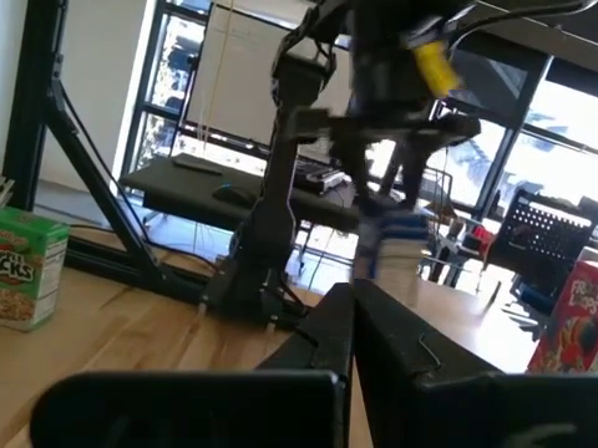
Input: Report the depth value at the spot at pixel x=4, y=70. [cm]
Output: approximately 305.1cm
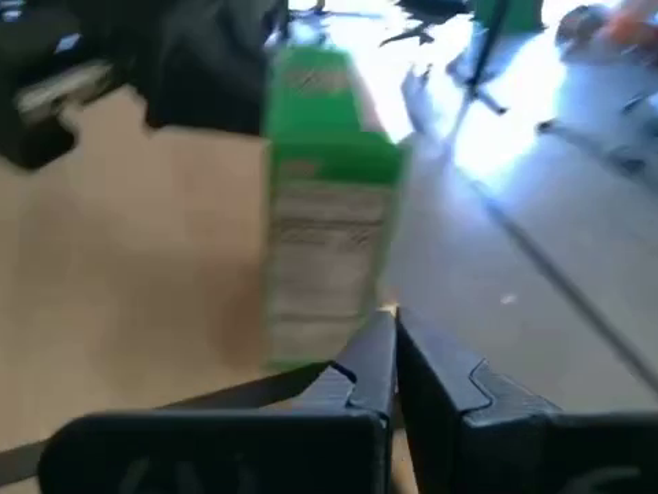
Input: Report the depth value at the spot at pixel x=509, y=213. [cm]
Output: approximately 202.1cm
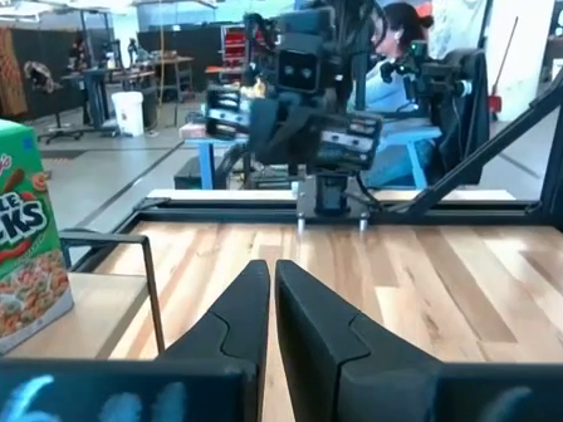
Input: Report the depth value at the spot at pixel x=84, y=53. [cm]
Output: approximately 513.0cm
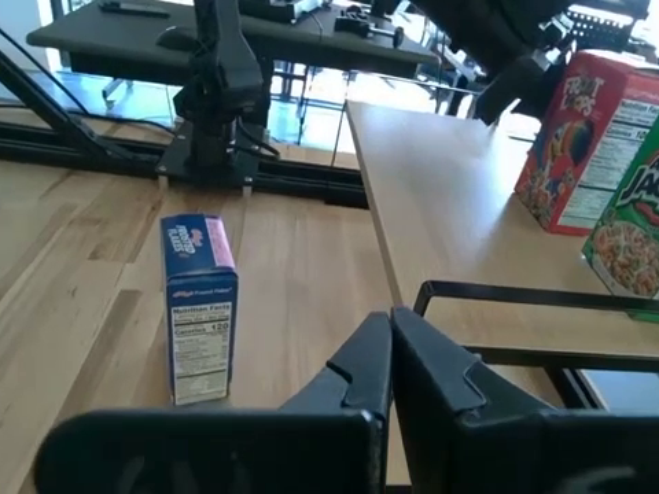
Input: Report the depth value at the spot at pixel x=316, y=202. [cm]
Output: approximately 62.4cm
